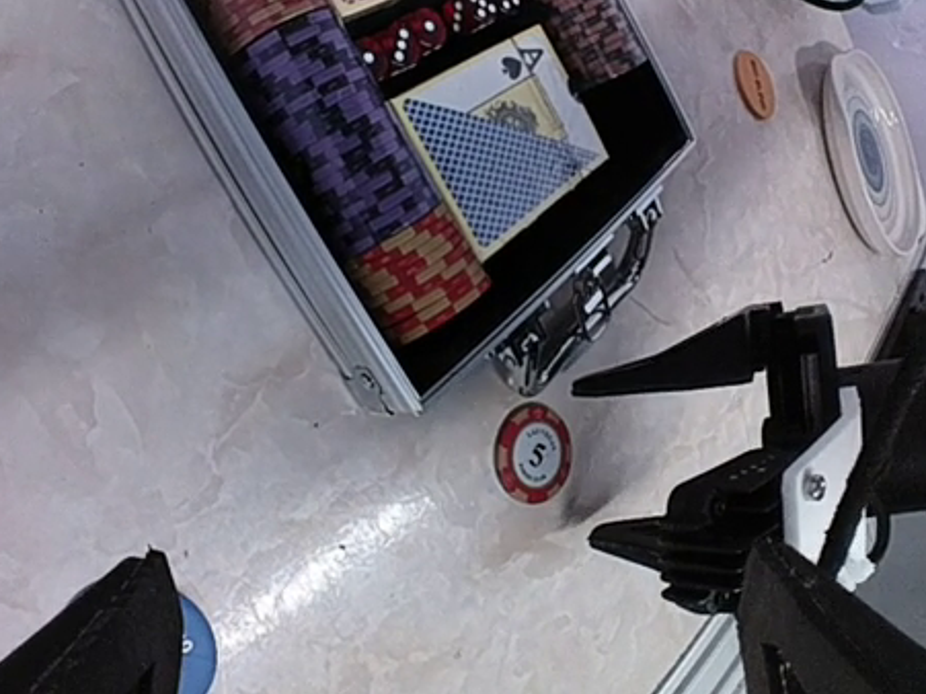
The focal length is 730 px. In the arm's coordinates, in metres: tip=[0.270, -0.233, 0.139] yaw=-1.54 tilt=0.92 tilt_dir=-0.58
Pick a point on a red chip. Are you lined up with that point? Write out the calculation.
Red chip: at (534, 448)
Where the gripper would land, going straight down: (186, 503)
Gap right in the image ≈ 0.139 m
Gap up in the image ≈ 0.014 m
Image right, in the arm's axes = (cos(yaw), sin(yaw)) = (cos(-1.54), sin(-1.54)) = (0.031, -1.000)
Image up, in the arm's axes = (-sin(yaw), cos(yaw)) = (1.000, 0.031)
Move = gap right × image right + gap up × image up = 0.139 × (0.031, -1.000) + 0.014 × (1.000, 0.031) = (0.018, -0.139) m
New position = tip + move = (0.270, -0.233) + (0.018, -0.139) = (0.288, -0.372) m
Length of the move = √(0.018² + (-0.139)²) = 0.140 m
Lined up (within 0.02 m)? 0.140 ≥ 0.02, so no
